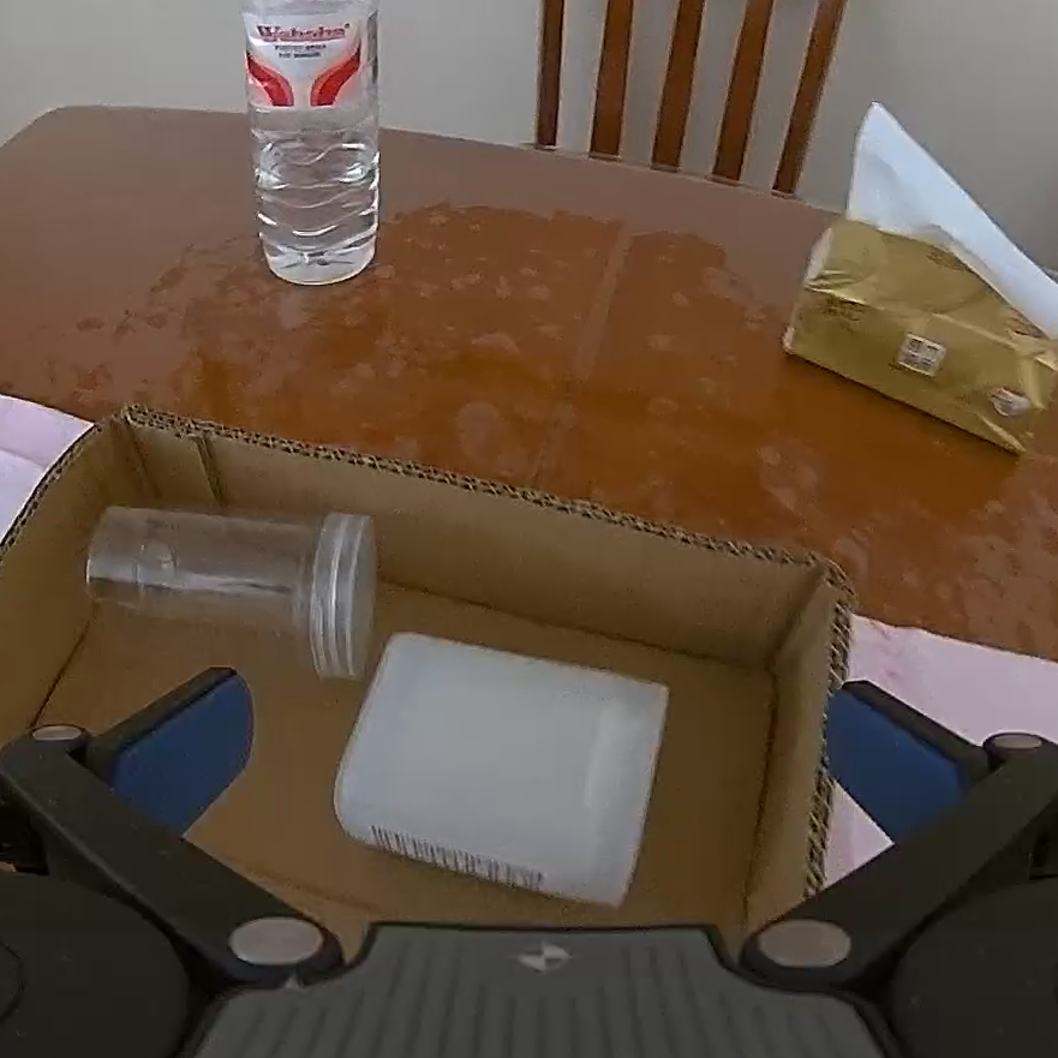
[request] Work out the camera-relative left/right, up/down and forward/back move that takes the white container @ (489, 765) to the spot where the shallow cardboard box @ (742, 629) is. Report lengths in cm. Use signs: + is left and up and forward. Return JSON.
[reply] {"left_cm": -8.0, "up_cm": 2.7, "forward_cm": 5.5}
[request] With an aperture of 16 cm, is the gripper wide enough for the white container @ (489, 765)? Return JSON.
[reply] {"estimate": true}
